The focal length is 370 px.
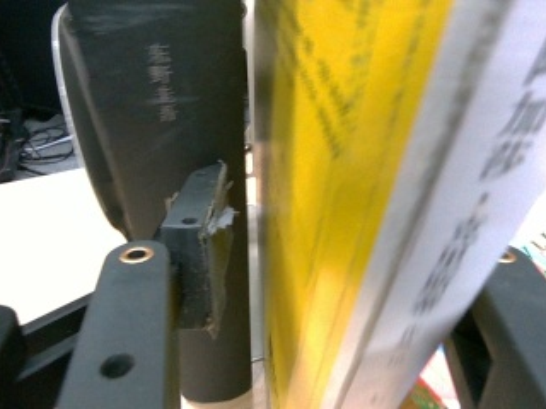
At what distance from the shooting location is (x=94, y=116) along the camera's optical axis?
9.8 cm

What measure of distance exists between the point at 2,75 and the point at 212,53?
188.4 cm

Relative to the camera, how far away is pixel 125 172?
110mm

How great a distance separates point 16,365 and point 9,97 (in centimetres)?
192.2

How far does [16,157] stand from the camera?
4.486 ft

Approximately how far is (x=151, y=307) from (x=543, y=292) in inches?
2.61

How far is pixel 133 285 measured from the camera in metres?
0.066

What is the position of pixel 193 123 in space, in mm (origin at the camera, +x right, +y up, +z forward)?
(-22, 23, 105)

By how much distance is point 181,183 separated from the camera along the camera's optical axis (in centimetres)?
11.0

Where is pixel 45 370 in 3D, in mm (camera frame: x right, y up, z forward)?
(-39, -29, 63)

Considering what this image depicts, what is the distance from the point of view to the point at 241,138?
10.7cm

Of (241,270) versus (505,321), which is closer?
(505,321)

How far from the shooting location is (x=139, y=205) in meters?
0.114

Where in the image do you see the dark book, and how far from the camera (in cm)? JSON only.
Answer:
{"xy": [157, 103], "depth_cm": 9.8}

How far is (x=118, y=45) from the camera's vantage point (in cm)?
8.6

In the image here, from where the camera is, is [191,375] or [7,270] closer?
[191,375]

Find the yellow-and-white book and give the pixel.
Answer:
[354, 128]

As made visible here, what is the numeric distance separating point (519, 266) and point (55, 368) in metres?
0.086
